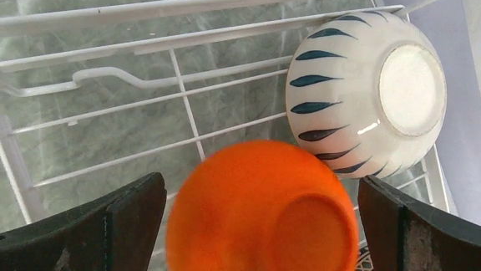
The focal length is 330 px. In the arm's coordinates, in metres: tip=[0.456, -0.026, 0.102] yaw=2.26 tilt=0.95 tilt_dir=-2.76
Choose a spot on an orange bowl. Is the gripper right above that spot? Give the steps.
Orange bowl: pixel (286, 263)
Where the gripper would land: (216, 164)
Gap right in the image ≈ -0.004 m
Gap up in the image ≈ -0.028 m
Image right, in the arm's axes = (cos(yaw), sin(yaw)) = (cos(2.26), sin(2.26)) = (-0.636, 0.772)
Image up, in the arm's axes = (-sin(yaw), cos(yaw)) = (-0.772, -0.636)
Move = gap right × image right + gap up × image up = -0.004 × (-0.636, 0.772) + (-0.028) × (-0.772, -0.636) = (0.024, 0.015) m
Target = tip + move = (0.456, -0.026) + (0.024, 0.015) = (0.480, -0.011) m
Length of the move = √(0.024² + 0.015²) = 0.028 m
Lined up (within 0.02 m)? 0.028 ≥ 0.02, so no
